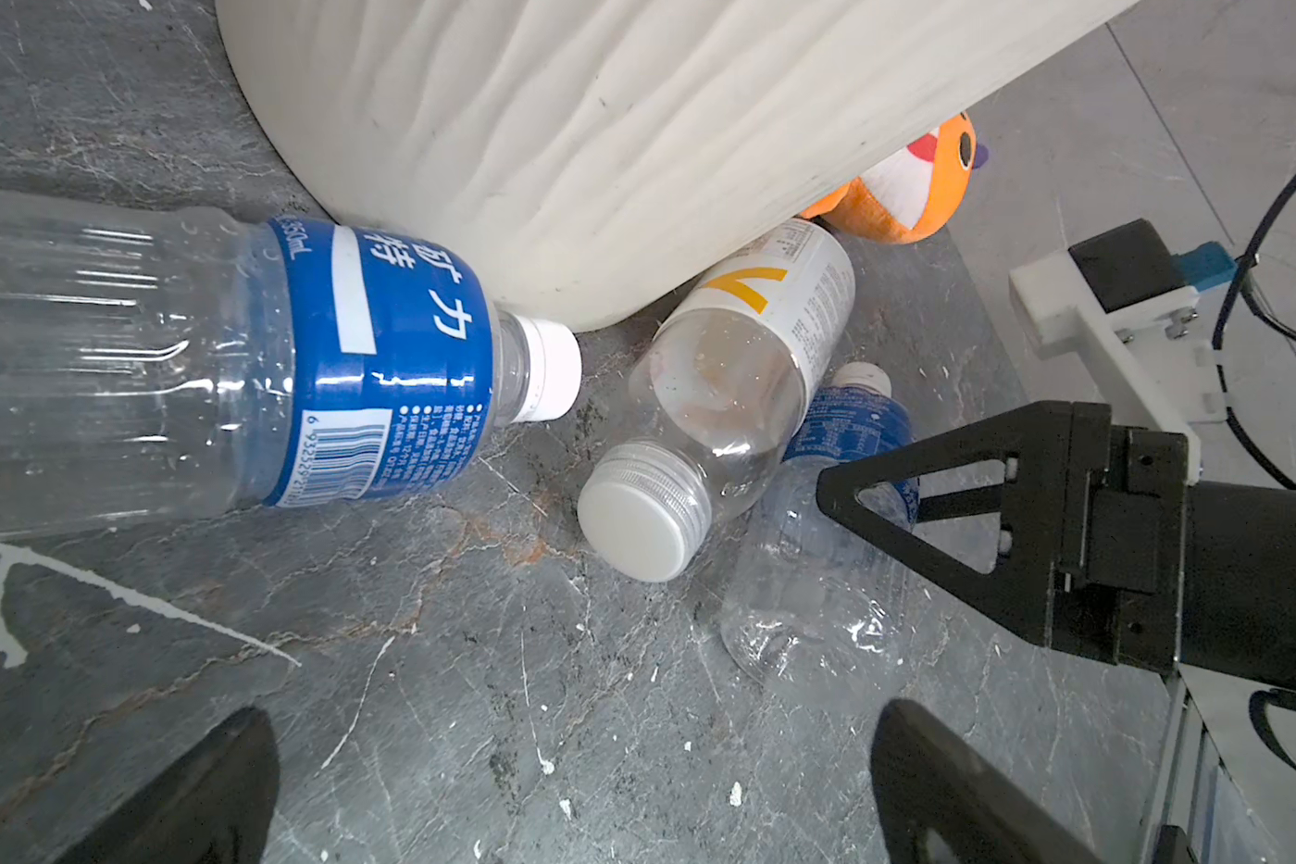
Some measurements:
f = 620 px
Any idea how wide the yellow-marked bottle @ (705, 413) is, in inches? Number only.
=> 2.3
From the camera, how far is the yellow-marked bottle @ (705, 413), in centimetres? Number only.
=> 20.7
